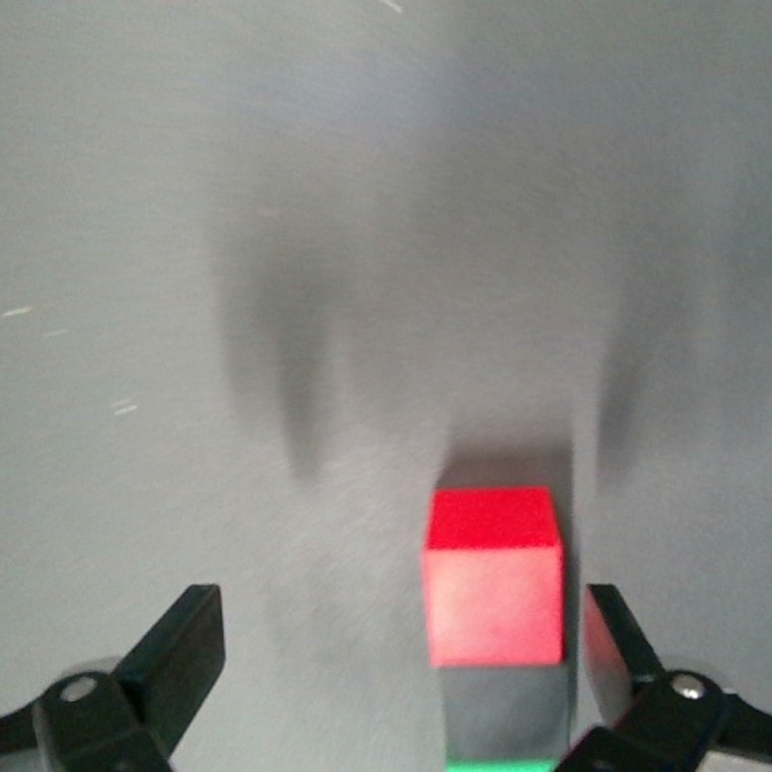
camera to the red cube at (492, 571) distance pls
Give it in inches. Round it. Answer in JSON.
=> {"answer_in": 6}
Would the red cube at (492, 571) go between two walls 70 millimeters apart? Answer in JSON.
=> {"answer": true}
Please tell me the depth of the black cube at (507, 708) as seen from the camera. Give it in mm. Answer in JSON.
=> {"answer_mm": 208}
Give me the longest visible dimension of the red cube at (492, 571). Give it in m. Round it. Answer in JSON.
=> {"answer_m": 0.05}
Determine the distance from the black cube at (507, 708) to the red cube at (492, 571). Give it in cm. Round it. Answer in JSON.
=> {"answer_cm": 8}
